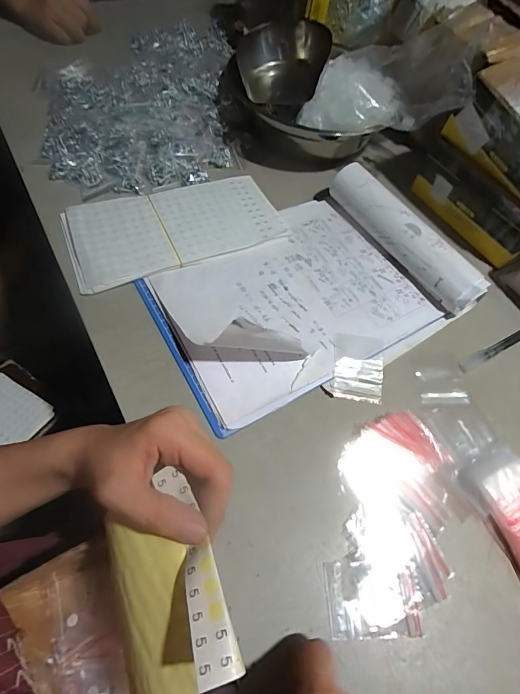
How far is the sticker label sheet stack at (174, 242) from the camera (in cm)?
44.2
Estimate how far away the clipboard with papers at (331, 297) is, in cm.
38.4
